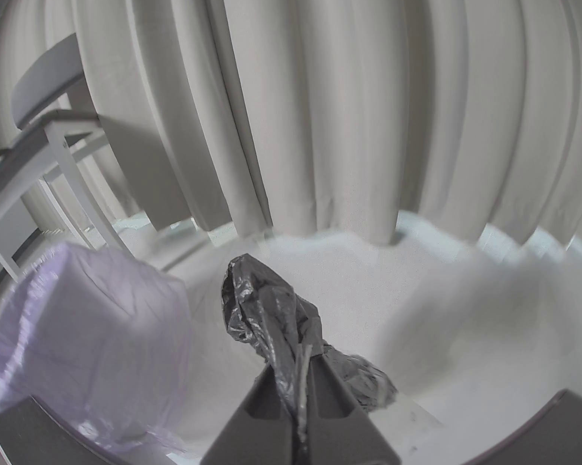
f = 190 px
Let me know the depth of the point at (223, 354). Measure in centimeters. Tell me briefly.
The point at (223, 354) appears at a camera distance of 27.0 centimeters.
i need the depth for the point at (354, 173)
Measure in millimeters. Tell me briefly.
The range from the camera to the point at (354, 173) is 327 millimeters.
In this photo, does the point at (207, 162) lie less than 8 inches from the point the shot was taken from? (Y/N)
N.
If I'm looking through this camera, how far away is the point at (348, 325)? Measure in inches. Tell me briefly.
From where the picture was taken, the point at (348, 325) is about 10.9 inches away.
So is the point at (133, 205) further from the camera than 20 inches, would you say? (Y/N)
Y.
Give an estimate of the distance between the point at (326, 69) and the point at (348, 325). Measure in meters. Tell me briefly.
From the point at (326, 69) to the point at (348, 325) it is 0.406 meters.
